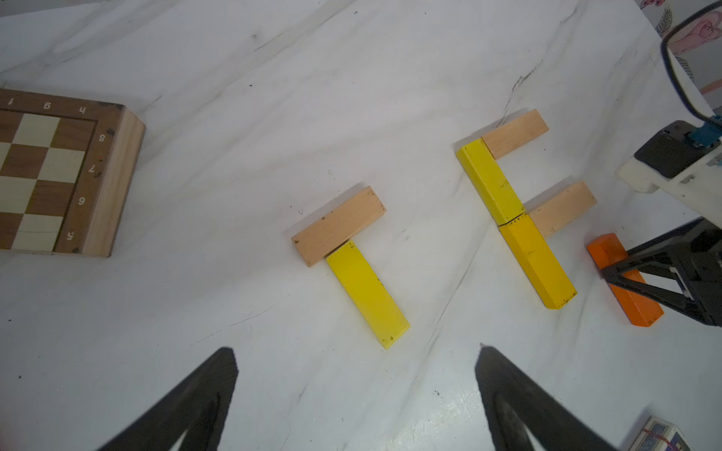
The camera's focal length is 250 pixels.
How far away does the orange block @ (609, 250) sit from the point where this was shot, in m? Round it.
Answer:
0.27 meters
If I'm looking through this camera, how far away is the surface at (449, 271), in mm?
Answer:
253 millimeters
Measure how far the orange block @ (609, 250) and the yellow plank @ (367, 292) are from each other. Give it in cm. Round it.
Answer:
27 centimeters
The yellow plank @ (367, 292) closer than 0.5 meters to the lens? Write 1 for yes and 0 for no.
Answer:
1
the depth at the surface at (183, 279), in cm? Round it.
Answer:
22 centimeters
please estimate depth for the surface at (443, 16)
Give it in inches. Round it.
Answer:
13 inches
